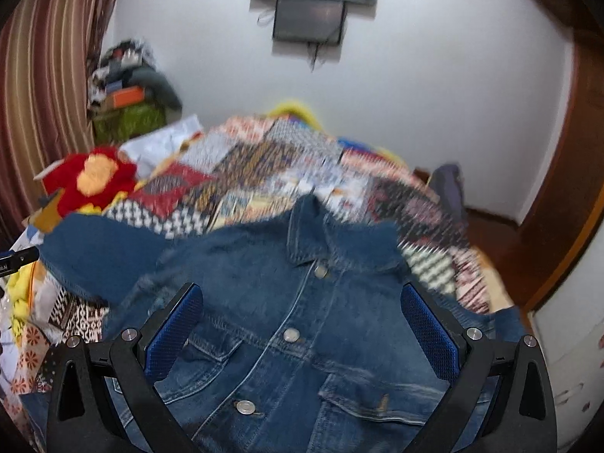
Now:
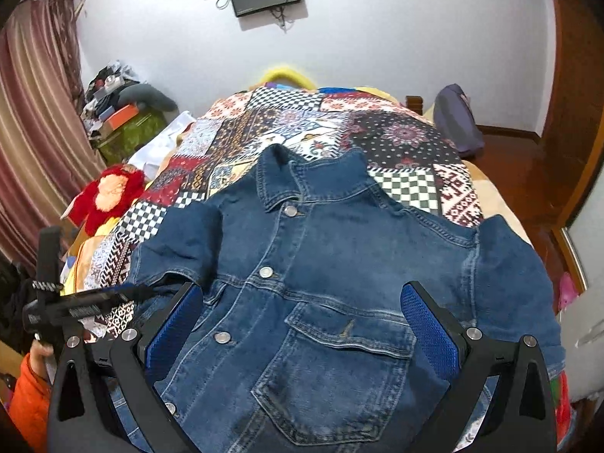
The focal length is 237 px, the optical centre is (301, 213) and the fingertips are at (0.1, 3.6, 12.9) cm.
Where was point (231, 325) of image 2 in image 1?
[253, 392]
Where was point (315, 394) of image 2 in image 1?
out of view
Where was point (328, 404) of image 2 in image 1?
out of view
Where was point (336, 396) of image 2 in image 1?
out of view
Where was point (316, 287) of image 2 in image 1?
[346, 358]
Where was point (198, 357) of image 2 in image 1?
[221, 430]
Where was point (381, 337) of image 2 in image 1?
[412, 409]
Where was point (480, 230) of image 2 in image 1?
[495, 319]
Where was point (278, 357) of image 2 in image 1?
[317, 433]
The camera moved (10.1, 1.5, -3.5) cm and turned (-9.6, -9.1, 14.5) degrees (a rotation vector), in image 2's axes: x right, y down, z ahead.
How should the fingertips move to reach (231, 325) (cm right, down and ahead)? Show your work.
In image 1: (253, 392)
Lens distortion: too large to triangulate
Estimated depth: about 23.3 cm
Right of the camera: about -7.8 cm
Down from the camera: about 12.3 cm
From the fingertips = (right, down, depth) - fingertips = (-7.8, 12.3, 23.3) - (0.1, 3.6, 12.9) = (-7.9, 8.7, 10.4) cm
Between the fingers? no
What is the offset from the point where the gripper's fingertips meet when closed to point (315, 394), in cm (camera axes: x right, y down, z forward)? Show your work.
In image 1: out of view, so can't triangulate
Estimated depth: about 15.1 cm
Right of the camera: about 1.1 cm
Down from the camera: about 14.6 cm
From the fingertips = (right, down, depth) - fingertips = (1.1, 14.6, 15.1) - (0.1, 3.6, 12.9) = (1.0, 11.0, 2.2) cm
Between the fingers? no
